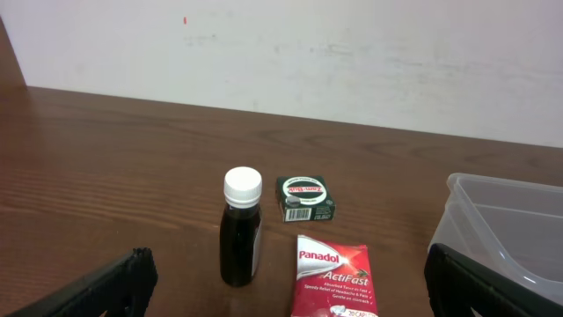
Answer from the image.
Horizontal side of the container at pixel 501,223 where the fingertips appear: left
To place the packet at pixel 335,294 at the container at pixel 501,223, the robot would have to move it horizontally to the right in the image.
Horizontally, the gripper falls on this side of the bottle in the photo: right
